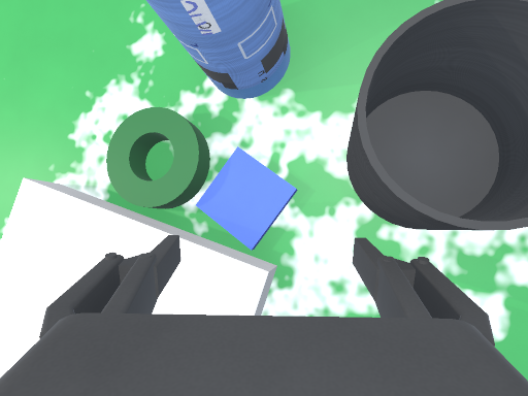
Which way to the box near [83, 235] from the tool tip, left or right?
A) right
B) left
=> B
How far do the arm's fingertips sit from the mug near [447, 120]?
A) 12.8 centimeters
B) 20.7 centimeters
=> A
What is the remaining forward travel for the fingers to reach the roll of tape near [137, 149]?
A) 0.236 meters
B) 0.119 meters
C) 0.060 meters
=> C
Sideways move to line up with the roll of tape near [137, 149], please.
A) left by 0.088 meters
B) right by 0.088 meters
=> A
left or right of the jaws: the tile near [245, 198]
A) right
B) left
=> B
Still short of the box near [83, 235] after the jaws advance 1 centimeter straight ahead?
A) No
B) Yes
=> B
